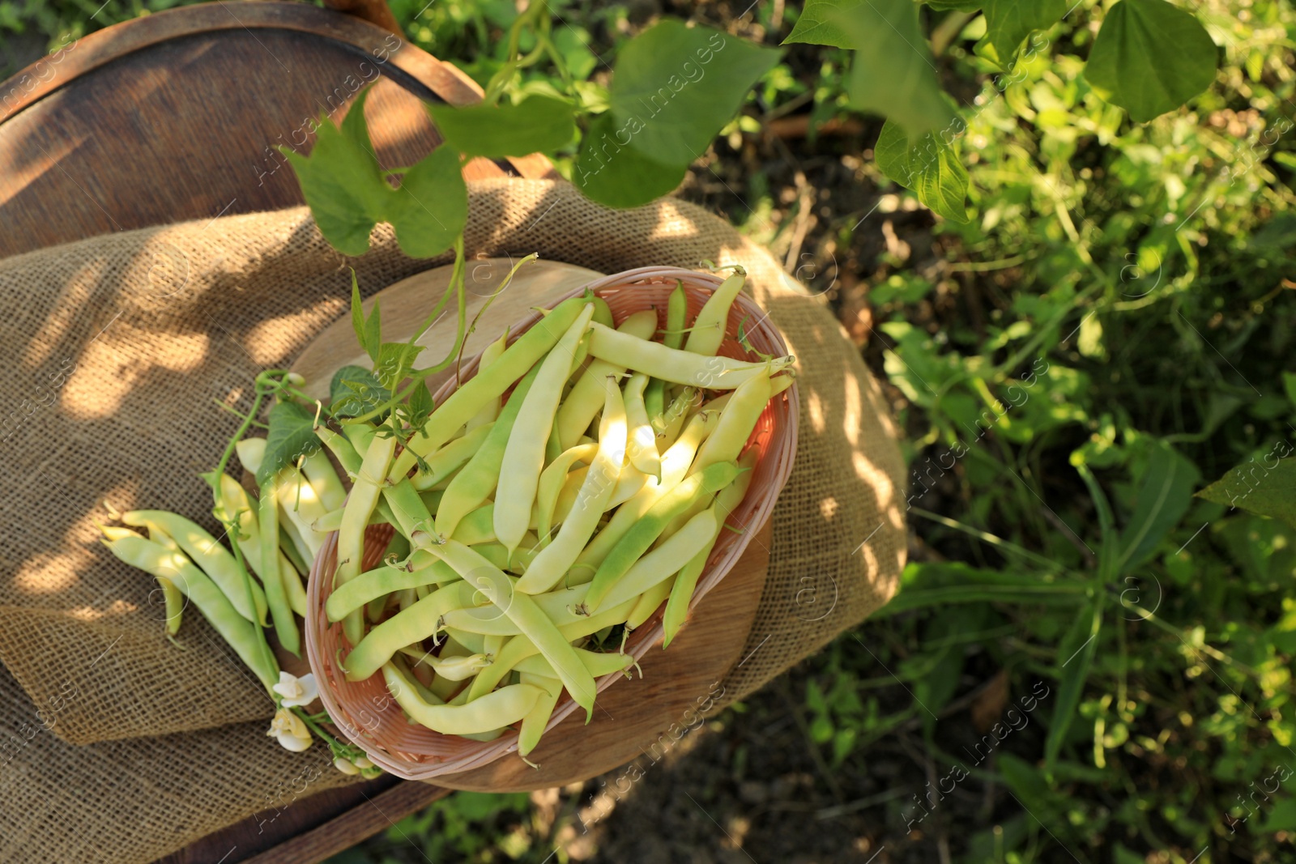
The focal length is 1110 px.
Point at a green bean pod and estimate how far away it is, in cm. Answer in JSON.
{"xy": [535, 438], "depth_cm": 53.3}
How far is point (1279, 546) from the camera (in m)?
0.744
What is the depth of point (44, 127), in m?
0.679
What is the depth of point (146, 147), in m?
0.676
